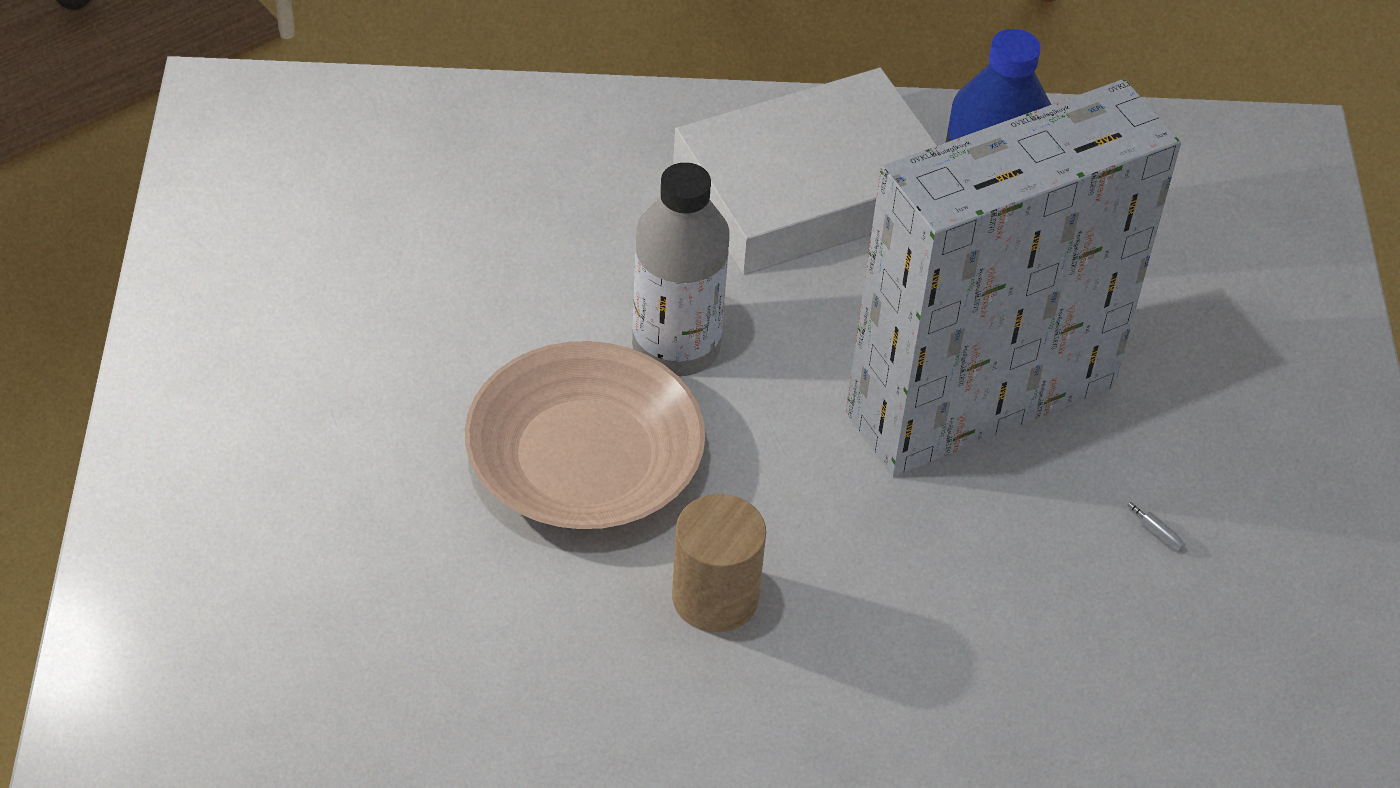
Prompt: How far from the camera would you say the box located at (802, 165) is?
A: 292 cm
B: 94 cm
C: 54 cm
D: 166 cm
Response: D: 166 cm

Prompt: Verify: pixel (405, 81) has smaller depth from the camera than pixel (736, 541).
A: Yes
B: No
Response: B: No

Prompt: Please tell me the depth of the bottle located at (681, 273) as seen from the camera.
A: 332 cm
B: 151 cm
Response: B: 151 cm

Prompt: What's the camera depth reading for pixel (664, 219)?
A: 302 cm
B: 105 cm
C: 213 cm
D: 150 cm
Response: D: 150 cm

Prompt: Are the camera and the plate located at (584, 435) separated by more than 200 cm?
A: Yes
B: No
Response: B: No

